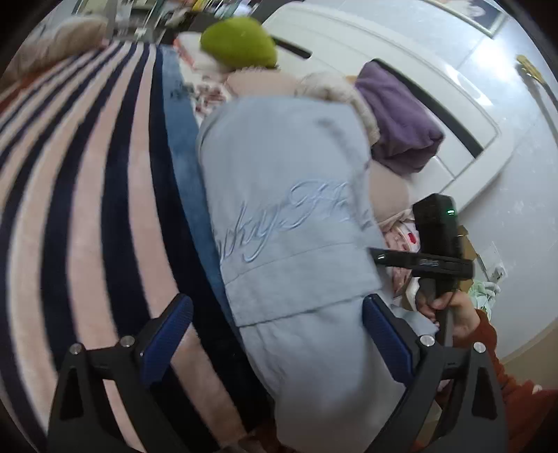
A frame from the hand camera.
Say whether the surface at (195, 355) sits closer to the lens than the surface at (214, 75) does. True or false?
True
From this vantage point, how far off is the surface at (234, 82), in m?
0.502
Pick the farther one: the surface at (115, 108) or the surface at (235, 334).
surface at (115, 108)
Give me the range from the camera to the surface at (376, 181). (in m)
0.395
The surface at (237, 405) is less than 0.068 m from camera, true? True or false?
False
